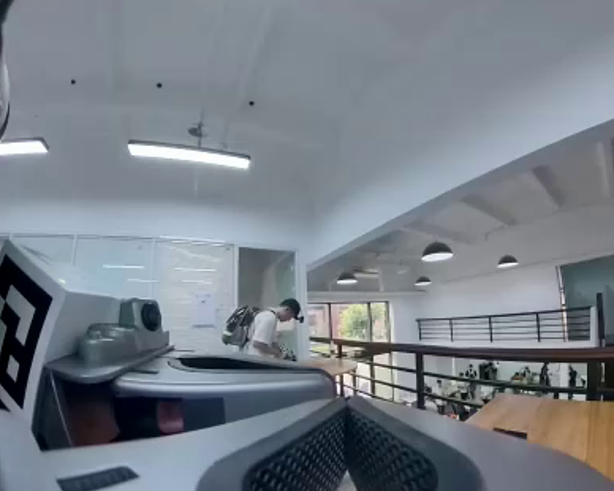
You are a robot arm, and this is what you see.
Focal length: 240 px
> Estimate the real-world distance between point <274, 159> and point <508, 308>.
6.94m
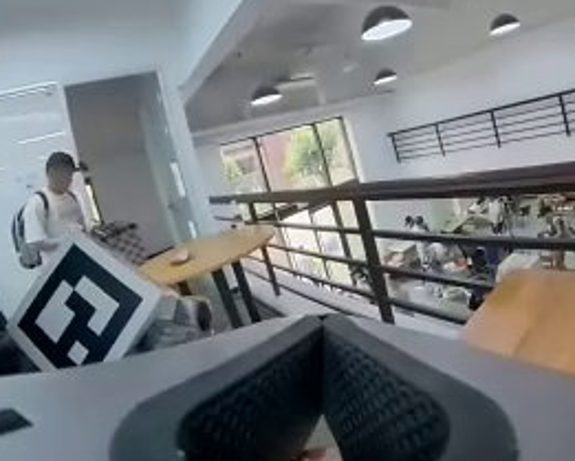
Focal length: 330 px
> Estimate the real-world distance between point <157, 47> and point <496, 25>.
4.99m
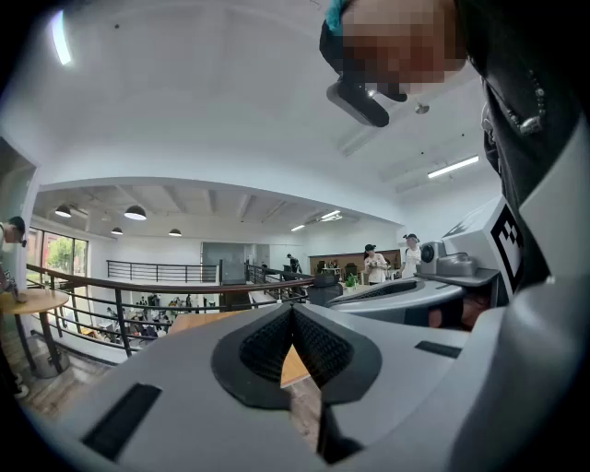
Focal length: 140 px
> Estimate the real-world distance between point <407, 224> and point <217, 185>.
4.86m
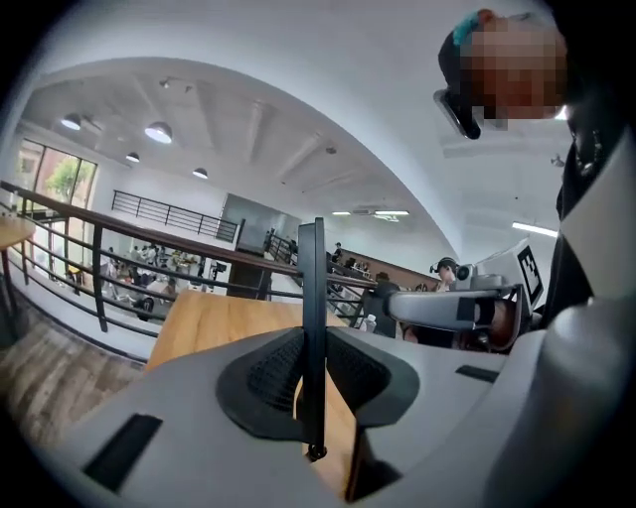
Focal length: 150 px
> Estimate the real-world distance between point <226, 237> and point <258, 153>.
3.59m
